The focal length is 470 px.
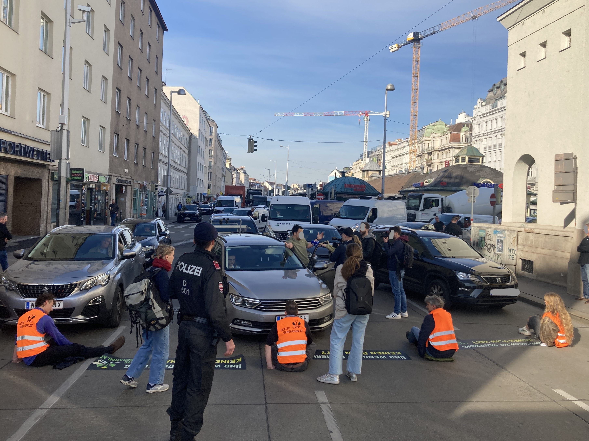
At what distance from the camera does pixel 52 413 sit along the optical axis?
4.43 meters

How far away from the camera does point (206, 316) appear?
3.67 m

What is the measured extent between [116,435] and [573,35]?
14258 millimetres

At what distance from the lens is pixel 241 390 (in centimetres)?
517

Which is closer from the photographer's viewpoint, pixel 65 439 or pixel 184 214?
pixel 65 439

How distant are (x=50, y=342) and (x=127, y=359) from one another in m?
0.95

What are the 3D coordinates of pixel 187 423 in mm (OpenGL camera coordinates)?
(-834, -1577, -3662)

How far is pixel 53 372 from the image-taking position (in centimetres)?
557

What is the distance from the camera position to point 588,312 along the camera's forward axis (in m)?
9.65

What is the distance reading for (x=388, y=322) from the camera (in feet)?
28.3

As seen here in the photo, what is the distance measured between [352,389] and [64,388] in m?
3.15

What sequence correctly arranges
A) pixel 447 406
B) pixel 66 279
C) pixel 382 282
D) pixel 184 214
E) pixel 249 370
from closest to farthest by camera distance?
pixel 447 406 < pixel 249 370 < pixel 66 279 < pixel 382 282 < pixel 184 214

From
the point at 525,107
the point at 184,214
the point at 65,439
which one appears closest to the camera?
the point at 65,439

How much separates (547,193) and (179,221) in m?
33.2

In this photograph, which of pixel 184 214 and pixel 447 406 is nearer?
pixel 447 406

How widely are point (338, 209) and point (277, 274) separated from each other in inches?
970

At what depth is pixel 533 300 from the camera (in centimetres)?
1085

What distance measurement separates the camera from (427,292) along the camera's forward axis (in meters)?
10.3

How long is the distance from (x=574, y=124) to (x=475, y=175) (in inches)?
1558

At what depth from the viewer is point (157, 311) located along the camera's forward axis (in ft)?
15.0

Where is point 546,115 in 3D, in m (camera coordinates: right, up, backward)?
(7.36, 3.07, -13.79)

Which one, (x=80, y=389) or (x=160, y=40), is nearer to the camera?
(x=80, y=389)

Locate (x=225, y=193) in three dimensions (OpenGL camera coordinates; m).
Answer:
(-7.68, 3.08, -52.81)
